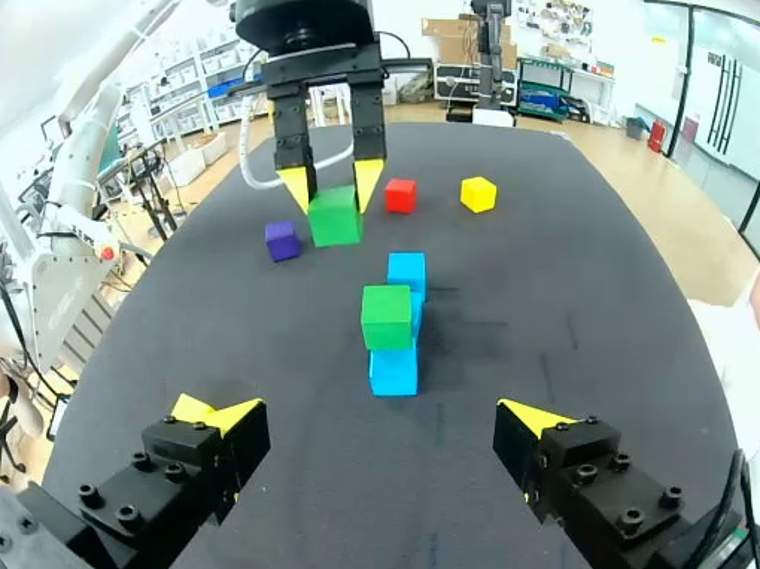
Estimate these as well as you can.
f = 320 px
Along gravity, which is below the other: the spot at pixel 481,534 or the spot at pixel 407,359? The spot at pixel 481,534.
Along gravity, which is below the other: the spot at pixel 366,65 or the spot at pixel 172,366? The spot at pixel 172,366.
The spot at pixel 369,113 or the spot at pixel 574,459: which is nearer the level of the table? The spot at pixel 574,459.
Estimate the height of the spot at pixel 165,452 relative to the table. Approx. 13.9 centimeters.
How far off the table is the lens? Approx. 20.3 centimeters.
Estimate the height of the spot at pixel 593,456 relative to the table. Approx. 13.1 centimeters.
